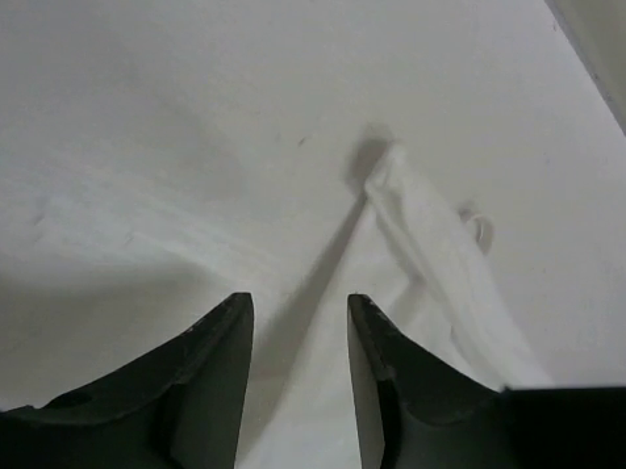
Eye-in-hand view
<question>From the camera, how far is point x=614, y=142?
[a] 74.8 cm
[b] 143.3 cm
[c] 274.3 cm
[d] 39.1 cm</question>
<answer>d</answer>
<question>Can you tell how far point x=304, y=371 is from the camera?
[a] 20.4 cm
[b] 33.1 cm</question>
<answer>a</answer>
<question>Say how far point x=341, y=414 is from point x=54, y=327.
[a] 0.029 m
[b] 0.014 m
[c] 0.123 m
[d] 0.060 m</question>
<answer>c</answer>
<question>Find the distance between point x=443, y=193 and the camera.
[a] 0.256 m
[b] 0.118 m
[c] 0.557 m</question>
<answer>a</answer>
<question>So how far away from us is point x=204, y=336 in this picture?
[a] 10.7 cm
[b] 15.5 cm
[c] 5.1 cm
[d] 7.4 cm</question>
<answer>a</answer>
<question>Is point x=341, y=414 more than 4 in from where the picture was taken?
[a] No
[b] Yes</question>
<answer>b</answer>
